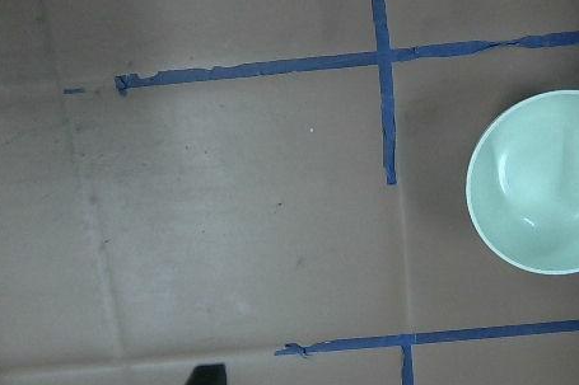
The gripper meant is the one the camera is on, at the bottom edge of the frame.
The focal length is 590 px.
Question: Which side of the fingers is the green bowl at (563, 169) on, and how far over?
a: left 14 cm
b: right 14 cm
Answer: b

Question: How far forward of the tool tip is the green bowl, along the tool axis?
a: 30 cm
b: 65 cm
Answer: a

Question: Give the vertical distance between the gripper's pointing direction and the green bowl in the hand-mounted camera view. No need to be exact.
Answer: up 2 cm

